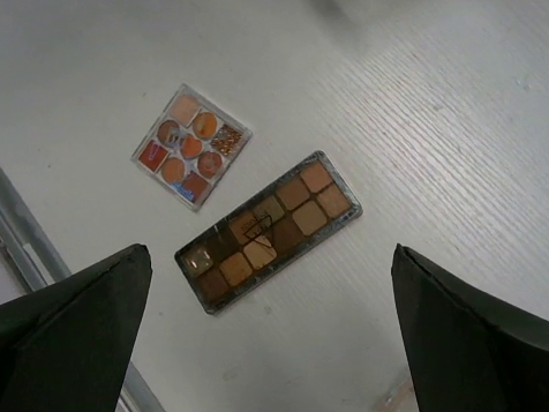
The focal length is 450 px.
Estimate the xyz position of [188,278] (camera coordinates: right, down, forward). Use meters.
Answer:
(-0.061, 0.052, 0.327)

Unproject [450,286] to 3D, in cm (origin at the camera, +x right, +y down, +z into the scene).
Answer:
(4.2, 1.9, 10.6)

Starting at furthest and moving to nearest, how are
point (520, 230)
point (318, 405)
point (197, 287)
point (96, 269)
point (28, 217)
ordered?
point (28, 217), point (197, 287), point (318, 405), point (520, 230), point (96, 269)

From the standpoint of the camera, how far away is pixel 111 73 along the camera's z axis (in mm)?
364

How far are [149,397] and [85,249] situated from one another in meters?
0.122

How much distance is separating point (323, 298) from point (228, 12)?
0.734 ft

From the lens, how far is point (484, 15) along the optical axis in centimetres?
29.7

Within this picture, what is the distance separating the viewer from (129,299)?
5.22 inches

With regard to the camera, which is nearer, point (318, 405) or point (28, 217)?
point (318, 405)

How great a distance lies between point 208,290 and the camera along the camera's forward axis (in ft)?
1.060

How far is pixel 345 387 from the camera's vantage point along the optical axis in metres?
0.297

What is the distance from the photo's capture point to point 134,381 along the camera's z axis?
33.5 centimetres

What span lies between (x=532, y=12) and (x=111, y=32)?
0.312 m

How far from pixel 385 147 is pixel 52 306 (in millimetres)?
251

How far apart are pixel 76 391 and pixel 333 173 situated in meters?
0.230

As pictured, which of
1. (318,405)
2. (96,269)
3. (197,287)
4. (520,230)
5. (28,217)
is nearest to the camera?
(96,269)

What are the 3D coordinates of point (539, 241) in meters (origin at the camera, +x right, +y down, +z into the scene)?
(0.166, 0.022, 0.276)

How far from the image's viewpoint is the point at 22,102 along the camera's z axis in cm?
38.3

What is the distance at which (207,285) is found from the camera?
32.3 centimetres

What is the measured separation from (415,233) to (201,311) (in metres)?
0.160

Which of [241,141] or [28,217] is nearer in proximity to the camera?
[241,141]

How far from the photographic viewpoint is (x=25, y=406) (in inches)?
3.21

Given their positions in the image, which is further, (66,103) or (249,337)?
(66,103)
